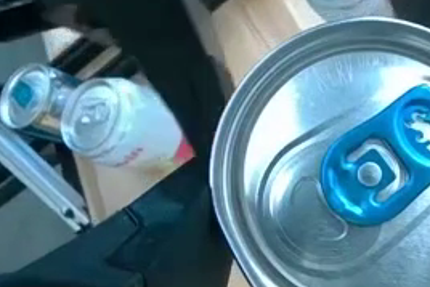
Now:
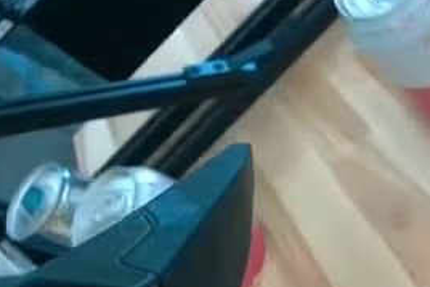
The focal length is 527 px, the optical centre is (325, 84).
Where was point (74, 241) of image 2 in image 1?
[64, 135]
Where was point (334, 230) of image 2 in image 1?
hidden
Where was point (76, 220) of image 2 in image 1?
[64, 118]
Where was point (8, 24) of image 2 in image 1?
out of view
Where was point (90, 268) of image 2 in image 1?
on the gripper
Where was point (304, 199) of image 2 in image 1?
hidden
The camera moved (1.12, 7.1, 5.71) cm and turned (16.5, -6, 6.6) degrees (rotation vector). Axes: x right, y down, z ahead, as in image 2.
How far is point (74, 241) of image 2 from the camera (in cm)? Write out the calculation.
In image 1: (64, 135)
Lens distortion: small
Corrected for the turn = (64, 135) rotated by (-16.5, 6, -6.6) degrees = (129, 319)
Disparity in y = 319 − 241 = 78 px
Pixels from centre = 319 − 84 = 235 px
Depth = (focal length × move down − pixels from centre × move ahead) ÷ disparity = (527 × 7.1 − 235 × 5.71) ÷ 78 = (3741.7 − 1341.85) ÷ 78 = 2399.85 ÷ 78 = 30.8 cm
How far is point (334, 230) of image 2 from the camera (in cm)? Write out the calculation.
In image 1: hidden, so can't triangulate
Depth by eye ≈ 36.3 cm
